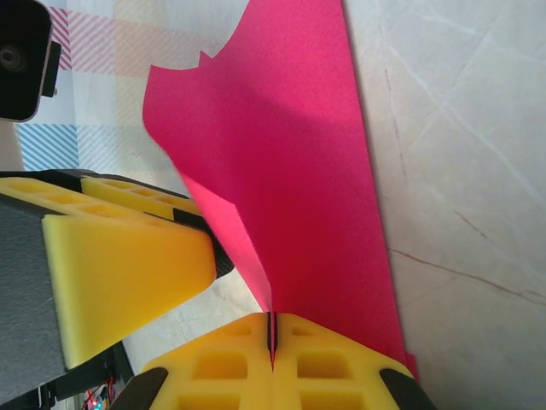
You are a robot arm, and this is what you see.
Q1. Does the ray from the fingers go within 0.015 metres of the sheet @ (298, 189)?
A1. no

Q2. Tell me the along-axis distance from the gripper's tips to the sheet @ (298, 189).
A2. around 1.5 centimetres

